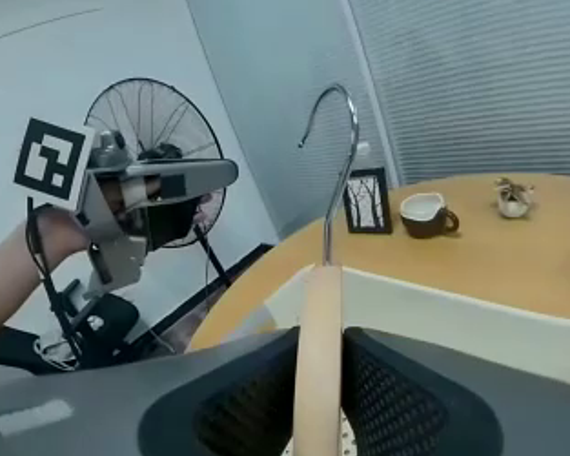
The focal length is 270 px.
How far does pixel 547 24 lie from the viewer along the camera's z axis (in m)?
0.41

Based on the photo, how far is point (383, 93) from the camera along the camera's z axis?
917 millimetres

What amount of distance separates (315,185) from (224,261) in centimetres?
92.5

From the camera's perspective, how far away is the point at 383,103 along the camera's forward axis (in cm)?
93.8

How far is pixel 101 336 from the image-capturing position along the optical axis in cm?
133.2

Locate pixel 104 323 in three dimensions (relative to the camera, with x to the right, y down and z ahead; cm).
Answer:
(-97.0, 51.9, 137.0)

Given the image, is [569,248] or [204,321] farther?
[204,321]

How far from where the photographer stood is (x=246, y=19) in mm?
1188

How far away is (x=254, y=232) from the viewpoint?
2.06 m

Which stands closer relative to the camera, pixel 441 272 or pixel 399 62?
pixel 441 272

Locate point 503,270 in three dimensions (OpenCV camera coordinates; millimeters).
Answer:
(338, 77, 351)

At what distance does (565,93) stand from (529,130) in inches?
6.21

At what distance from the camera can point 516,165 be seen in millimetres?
687

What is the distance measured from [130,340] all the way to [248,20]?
2.12 meters

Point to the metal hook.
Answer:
[354,126]

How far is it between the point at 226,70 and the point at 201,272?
53.54 inches

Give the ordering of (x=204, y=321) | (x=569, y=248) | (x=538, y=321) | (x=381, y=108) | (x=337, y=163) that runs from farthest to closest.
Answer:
1. (x=337, y=163)
2. (x=381, y=108)
3. (x=204, y=321)
4. (x=569, y=248)
5. (x=538, y=321)

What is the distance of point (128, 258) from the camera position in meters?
0.23
